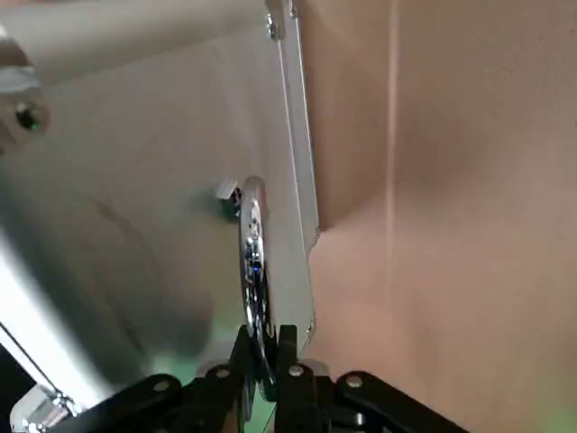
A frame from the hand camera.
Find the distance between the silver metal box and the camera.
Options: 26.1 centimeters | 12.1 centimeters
12.1 centimeters

